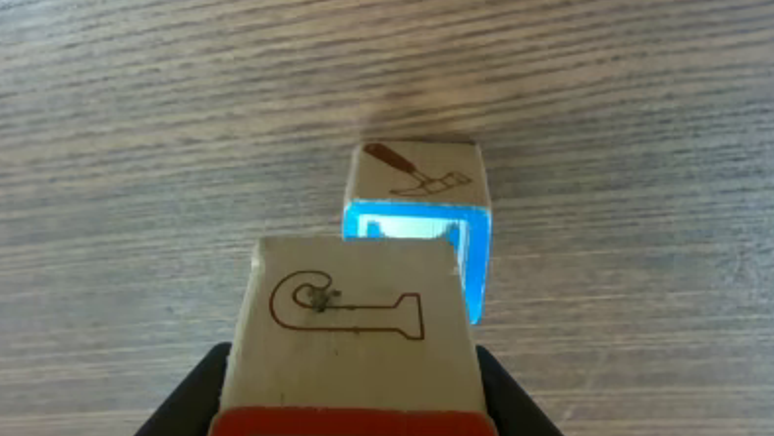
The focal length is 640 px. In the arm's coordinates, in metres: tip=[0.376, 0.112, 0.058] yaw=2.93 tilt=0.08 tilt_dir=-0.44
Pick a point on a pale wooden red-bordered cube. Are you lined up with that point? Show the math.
Pale wooden red-bordered cube: at (352, 317)
Where the gripper would land: (367, 243)
Gap right in the picture ~ 0.000 m
Gap up in the picture ~ 0.017 m (measured parallel to the ground, though from here the point appears below the landing spot)
Picture right, in the arm's axes = (cos(yaw), sin(yaw)) = (cos(2.93), sin(2.93)) = (-0.978, 0.210)
Picture up, in the arm's axes = (-sin(yaw), cos(yaw)) = (-0.210, -0.978)
Move = gap right * picture right + gap up * picture up = 0.000 * (-0.978, 0.210) + 0.017 * (-0.210, -0.978) = (-0.004, -0.017) m
New position = tip + move = (0.376, 0.112) + (-0.004, -0.017) = (0.372, 0.095) m
Distance to move = sqrt((-0.004)**2 + (-0.017)**2) = 0.017 m
Lined up (within 0.02 m)? 0.017 < 0.02, so yes
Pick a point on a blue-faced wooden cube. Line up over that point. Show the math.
Blue-faced wooden cube: at (421, 218)
Where the gripper would land: (367, 243)
Gap right in the picture ~ 0.010 m
Gap up in the picture ~ 0.005 m
Picture right, in the arm's axes = (cos(yaw), sin(yaw)) = (cos(2.93), sin(2.93)) = (-0.978, 0.210)
Picture up, in the arm's axes = (-sin(yaw), cos(yaw)) = (-0.210, -0.978)
Move = gap right * picture right + gap up * picture up = 0.010 * (-0.978, 0.210) + 0.005 * (-0.210, -0.978) = (-0.011, -0.003) m
New position = tip + move = (0.376, 0.112) + (-0.011, -0.003) = (0.365, 0.109) m
Distance to move = sqrt((-0.011)**2 + (-0.003)**2) = 0.011 m
Lined up to begin with (within 0.02 m)? 0.011 < 0.02, so yes
